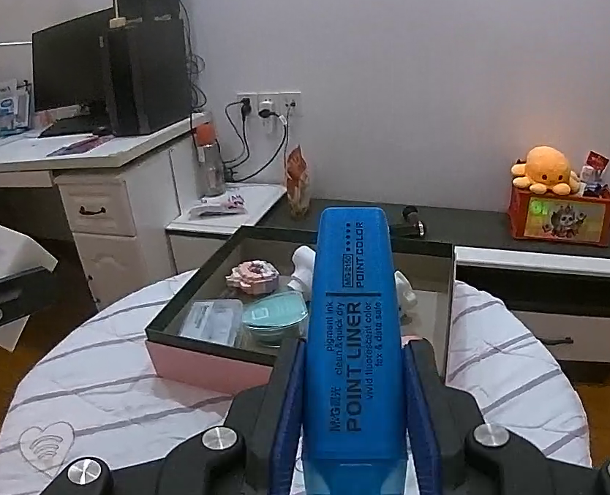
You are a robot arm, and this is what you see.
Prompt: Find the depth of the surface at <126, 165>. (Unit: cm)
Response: It's roughly 125.6 cm from the lens.

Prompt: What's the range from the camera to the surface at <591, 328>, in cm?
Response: 113.6 cm.

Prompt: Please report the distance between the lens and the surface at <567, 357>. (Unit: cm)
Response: About 120.7 cm.

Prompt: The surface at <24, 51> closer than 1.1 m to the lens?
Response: No.

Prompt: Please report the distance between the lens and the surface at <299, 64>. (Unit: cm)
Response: The camera is 145.8 cm from the surface at <299, 64>.

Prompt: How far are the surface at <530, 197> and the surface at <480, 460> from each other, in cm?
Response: It's about 131.6 cm.

